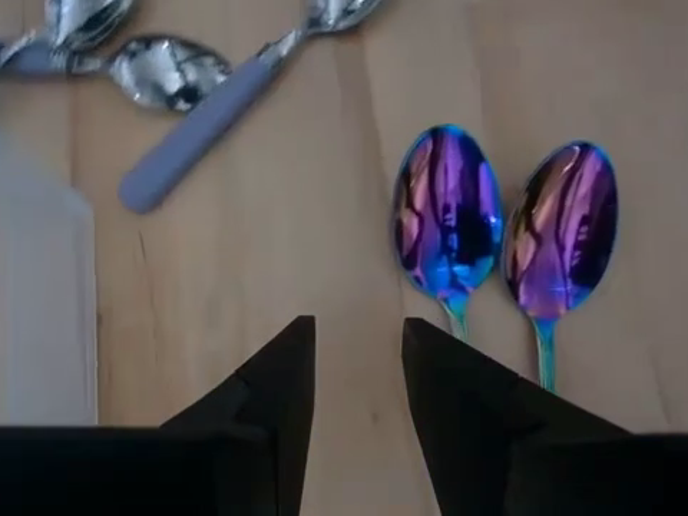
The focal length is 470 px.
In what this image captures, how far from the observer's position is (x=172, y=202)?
0.192 meters

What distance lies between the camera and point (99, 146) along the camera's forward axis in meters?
0.196

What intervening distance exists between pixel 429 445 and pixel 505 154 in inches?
5.61

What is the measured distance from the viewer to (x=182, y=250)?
0.621 ft

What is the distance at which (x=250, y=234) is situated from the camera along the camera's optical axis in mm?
190

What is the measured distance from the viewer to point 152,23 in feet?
0.676

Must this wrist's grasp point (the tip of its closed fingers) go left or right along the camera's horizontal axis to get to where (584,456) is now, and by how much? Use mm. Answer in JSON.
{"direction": "right", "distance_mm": 19}

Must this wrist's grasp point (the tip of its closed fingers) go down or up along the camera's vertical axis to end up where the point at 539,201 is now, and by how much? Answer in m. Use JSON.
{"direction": "up", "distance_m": 0.040}

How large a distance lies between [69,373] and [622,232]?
23.0cm

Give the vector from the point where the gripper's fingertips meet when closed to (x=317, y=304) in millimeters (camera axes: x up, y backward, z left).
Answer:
(1, -76, 16)

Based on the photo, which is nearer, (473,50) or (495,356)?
(495,356)

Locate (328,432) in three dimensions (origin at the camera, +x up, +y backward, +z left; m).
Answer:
(-0.067, -0.178, 0.006)

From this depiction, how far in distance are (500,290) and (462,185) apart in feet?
0.161

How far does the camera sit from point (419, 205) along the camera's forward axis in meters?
0.167

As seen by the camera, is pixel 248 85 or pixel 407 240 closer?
pixel 407 240

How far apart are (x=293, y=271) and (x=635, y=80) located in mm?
165

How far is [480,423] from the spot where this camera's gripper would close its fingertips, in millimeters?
45

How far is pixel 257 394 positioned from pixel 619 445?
4.5cm

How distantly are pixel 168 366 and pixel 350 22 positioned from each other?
0.163 meters

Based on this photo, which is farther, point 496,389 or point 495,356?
point 495,356

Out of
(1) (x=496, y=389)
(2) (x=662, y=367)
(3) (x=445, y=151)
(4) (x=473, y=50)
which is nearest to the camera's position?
(1) (x=496, y=389)

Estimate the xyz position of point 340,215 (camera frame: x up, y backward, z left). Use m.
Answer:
(0.017, -0.192, 0.002)

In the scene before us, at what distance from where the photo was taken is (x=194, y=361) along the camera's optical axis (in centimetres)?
18.2

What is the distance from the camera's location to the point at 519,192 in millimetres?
193

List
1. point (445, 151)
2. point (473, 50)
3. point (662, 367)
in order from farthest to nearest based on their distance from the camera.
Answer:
point (473, 50) > point (662, 367) > point (445, 151)

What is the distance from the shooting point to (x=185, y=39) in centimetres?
20.0

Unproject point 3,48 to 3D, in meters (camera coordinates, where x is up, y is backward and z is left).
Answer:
(0.094, -0.199, 0.152)
